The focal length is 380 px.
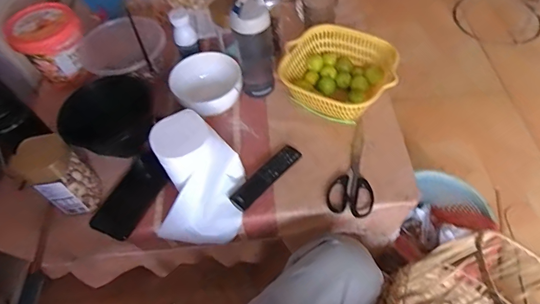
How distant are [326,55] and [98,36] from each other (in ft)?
1.556

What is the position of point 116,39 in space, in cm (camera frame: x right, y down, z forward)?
(-32.4, -23.6, 80.4)

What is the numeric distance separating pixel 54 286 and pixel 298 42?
0.853m

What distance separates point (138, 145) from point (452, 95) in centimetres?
102.7

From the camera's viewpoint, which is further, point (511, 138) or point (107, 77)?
point (511, 138)

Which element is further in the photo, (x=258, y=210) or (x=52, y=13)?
(x=52, y=13)

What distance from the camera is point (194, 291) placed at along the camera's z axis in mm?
991

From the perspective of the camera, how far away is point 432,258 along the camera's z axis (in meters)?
0.585

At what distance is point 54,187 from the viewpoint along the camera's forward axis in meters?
0.570

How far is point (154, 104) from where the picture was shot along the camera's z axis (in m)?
0.740

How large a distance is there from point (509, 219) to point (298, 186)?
0.740 metres

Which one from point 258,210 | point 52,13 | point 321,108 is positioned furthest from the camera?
point 52,13

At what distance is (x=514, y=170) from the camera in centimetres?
111.8

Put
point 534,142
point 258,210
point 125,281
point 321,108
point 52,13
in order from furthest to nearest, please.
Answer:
point 534,142 > point 125,281 > point 52,13 > point 321,108 > point 258,210

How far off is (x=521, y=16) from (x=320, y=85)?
1.172 metres

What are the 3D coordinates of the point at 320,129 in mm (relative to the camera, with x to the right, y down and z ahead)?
(95, -42, 710)

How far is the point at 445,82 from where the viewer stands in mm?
1263

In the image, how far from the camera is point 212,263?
103.5cm

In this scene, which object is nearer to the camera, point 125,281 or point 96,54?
point 96,54

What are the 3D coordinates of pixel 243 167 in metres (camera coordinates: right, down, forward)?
(-0.047, 0.028, 0.677)

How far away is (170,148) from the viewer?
21.48 inches

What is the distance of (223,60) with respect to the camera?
0.760 metres

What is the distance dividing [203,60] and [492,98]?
3.226 feet
